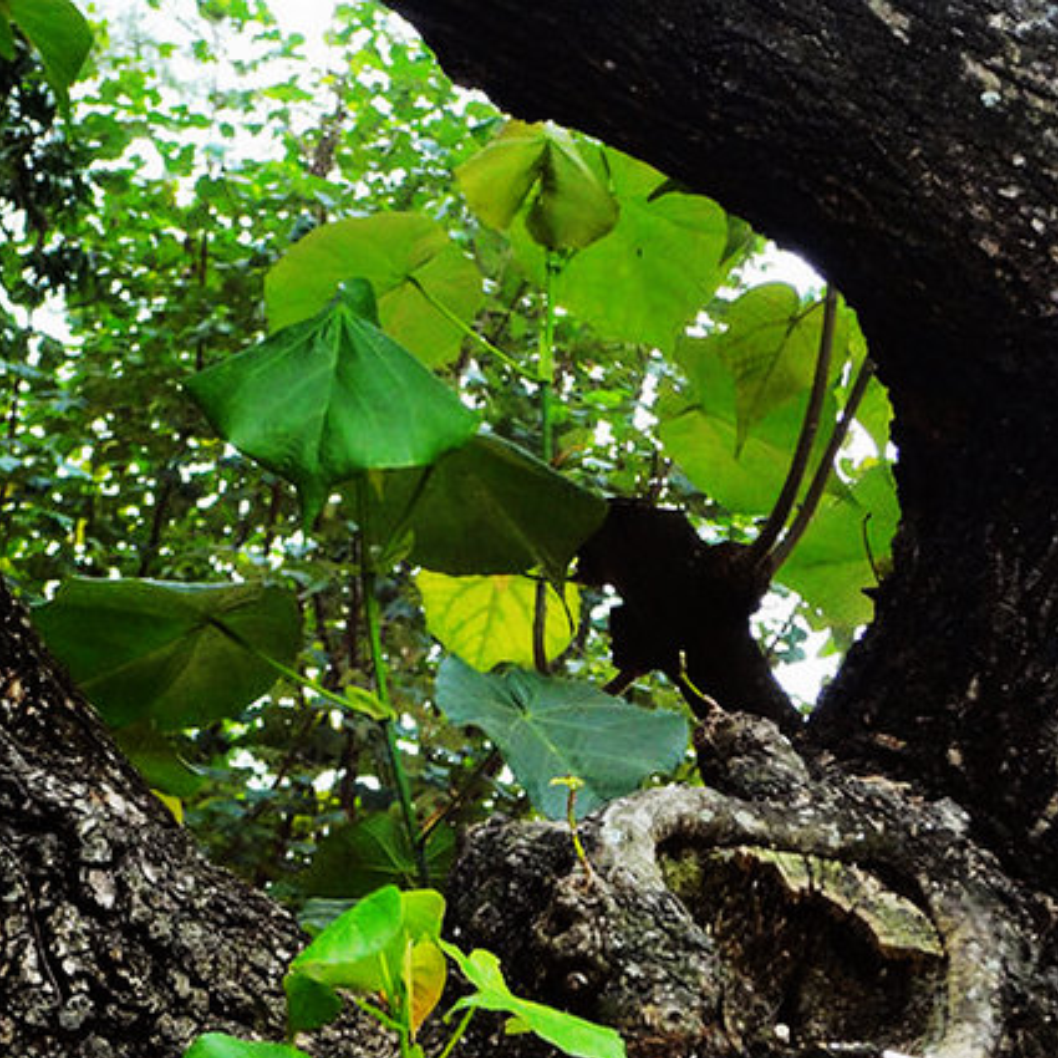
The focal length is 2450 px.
Say which is more distant from the camera: the yellow-green leaf at pixel (496, 618) or the sunlit leaf at pixel (332, 402). yellow-green leaf
Which is further off, the vine stem at pixel (548, 439) or the young seedling at pixel (399, 1001)? vine stem
Given point (713, 459) and point (962, 899), return the one farther from the camera. point (713, 459)
What is the depth value of point (680, 411), in cm? Digits only. 215
